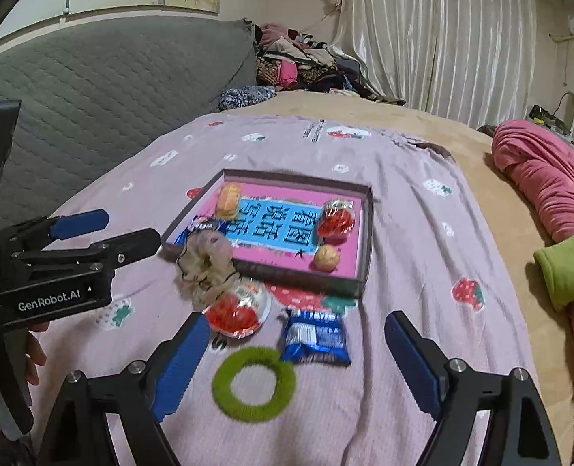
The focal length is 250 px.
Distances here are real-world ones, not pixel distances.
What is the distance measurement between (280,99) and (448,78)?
6.229 feet

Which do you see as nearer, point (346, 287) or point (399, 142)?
point (346, 287)

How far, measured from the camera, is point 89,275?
8.3 cm

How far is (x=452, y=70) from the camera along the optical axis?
5.552 feet

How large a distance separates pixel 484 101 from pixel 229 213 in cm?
293.8

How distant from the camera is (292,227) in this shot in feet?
1.322

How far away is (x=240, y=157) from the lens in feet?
1.946

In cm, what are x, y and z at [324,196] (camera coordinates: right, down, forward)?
(7.1, -6.9, 46.7)

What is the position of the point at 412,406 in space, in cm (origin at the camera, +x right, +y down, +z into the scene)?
(12.0, 16.7, 17.5)

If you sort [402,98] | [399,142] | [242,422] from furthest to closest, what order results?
[402,98]
[399,142]
[242,422]

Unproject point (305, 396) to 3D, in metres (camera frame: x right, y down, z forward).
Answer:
(0.015, 0.153, 0.197)

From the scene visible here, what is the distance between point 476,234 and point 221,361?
0.474 meters

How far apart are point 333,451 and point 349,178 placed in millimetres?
479

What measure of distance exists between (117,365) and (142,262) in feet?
0.581

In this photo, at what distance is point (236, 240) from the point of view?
0.383m

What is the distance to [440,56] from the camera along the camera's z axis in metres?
1.645

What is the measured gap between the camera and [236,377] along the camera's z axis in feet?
0.699

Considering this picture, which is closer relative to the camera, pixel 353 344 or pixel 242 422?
pixel 242 422

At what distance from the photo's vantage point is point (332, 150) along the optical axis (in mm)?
615

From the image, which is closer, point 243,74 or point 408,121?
point 408,121

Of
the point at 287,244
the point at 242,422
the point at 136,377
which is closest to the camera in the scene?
the point at 136,377

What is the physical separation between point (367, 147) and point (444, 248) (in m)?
0.388

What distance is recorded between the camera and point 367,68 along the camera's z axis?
1.978 m
